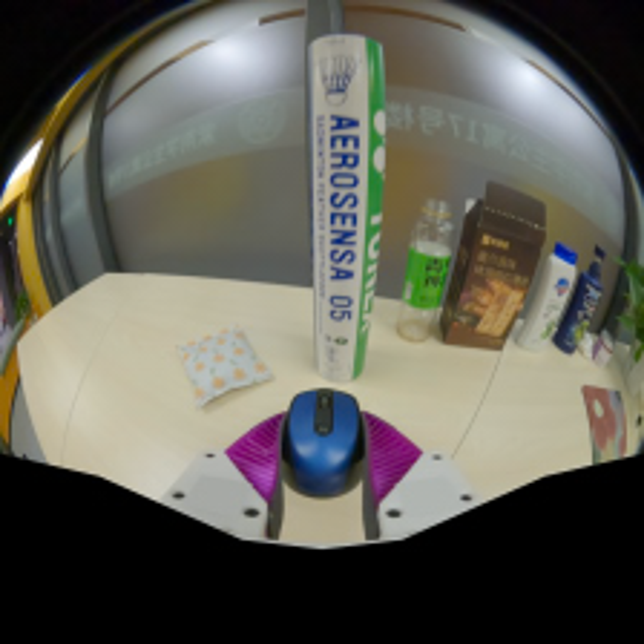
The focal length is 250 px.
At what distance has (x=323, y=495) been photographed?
10.7cm

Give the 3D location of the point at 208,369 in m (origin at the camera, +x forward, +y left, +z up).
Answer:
(0.295, 0.146, -0.062)

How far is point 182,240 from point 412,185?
2.124ft

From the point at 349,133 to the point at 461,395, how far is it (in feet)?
1.054

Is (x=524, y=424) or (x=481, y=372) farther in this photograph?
(x=481, y=372)

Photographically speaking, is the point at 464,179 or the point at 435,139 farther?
the point at 464,179

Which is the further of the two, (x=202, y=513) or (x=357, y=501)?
(x=357, y=501)

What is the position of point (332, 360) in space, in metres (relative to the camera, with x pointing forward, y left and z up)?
(0.293, -0.011, -0.046)

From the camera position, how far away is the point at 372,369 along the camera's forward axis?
33.2 centimetres

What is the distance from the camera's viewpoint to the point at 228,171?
0.500 metres

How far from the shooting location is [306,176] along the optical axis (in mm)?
478

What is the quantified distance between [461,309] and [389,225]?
25.7cm

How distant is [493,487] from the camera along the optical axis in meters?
0.175

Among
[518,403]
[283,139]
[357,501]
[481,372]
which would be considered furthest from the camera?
[283,139]

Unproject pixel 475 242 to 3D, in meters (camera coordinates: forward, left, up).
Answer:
(0.266, -0.195, 0.100)

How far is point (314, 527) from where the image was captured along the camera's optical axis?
16.9 centimetres

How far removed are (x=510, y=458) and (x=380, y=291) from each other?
468mm

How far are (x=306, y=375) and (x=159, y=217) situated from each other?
70.2cm

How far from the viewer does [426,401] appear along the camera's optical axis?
285 mm

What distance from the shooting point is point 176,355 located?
1.155ft

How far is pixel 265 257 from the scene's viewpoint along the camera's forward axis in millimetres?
622

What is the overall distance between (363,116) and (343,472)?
233 mm

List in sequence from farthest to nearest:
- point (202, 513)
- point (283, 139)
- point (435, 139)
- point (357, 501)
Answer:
point (283, 139)
point (435, 139)
point (357, 501)
point (202, 513)
